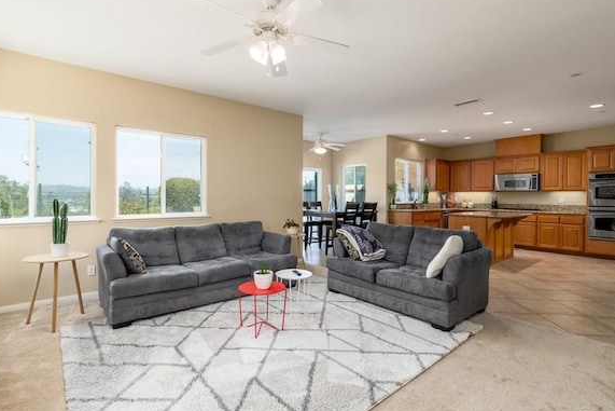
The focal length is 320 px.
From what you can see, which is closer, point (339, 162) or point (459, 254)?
point (459, 254)

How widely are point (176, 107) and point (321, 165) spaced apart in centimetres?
506

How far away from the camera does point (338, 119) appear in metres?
6.12

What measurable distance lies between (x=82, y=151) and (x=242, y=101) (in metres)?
2.34

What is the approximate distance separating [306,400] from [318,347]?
2.14ft

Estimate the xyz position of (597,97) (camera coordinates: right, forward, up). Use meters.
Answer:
(4.22, 4.76, 1.58)

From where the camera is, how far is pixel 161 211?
172 inches

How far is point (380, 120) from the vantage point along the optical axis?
20.3 feet

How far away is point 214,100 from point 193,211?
5.60ft

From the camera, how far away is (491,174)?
8.22m

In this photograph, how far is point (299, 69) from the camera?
146 inches

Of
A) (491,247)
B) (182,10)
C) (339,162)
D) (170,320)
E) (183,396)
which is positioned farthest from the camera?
(339,162)

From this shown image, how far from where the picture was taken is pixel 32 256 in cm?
309

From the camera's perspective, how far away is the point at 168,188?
4433mm

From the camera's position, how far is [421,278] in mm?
3143

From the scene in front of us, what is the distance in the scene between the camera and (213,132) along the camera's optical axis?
4708 millimetres

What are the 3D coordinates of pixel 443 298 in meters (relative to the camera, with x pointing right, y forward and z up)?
(1.22, 2.93, -0.83)

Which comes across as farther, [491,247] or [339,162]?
[339,162]

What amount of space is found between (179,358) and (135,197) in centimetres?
254

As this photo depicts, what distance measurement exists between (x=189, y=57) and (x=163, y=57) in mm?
281

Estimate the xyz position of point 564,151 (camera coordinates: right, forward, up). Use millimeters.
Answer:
(5586, 7096, 1182)

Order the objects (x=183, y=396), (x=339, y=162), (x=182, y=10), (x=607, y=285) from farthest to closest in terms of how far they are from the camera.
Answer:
1. (x=339, y=162)
2. (x=607, y=285)
3. (x=182, y=10)
4. (x=183, y=396)

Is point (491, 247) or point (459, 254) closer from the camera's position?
point (459, 254)
